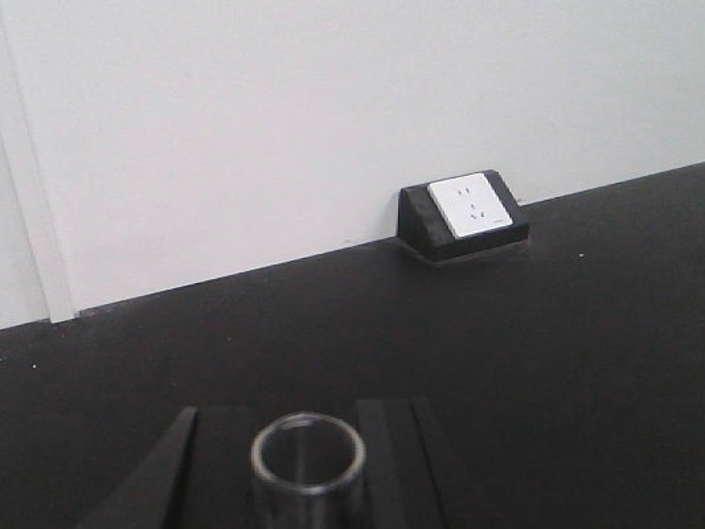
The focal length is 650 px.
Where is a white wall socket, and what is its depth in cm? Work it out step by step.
Position in the image: (470, 205)
Edge pixels: (454, 178), (485, 231)
Apparent size = √((485 - 454)² + (231 - 178)²) = 61 px
True size ≈ 8.3 cm
Depth = focal length · true size / apparent size = 650 · 8.3 / 61 = 88.4 cm
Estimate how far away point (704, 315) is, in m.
0.69
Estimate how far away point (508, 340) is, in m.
0.67
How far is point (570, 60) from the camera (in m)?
0.86
